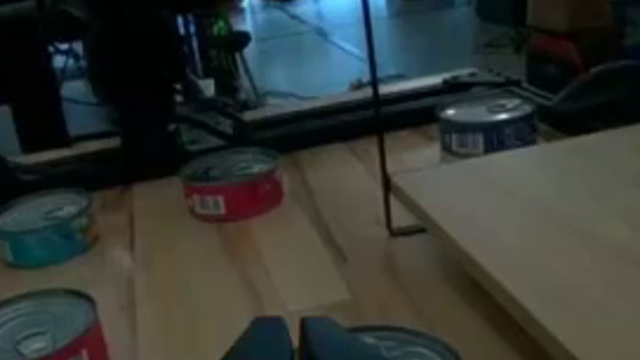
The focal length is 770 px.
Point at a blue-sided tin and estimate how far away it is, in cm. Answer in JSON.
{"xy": [43, 224], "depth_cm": 59.7}
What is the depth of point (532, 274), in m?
0.375
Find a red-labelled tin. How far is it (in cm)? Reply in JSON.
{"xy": [29, 347], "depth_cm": 41.9}
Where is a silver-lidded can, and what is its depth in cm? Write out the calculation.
Pixel: (488, 123)
Edges: (438, 133), (534, 119)
Size in the image = √((534 - 438)² + (133 - 119)²) = 97 px
Real size ≈ 7.9 cm
Depth = focal length · real size / size in the image = 770 · 7.9 / 97 = 62.7 cm
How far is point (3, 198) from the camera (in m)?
0.747
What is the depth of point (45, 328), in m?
0.434
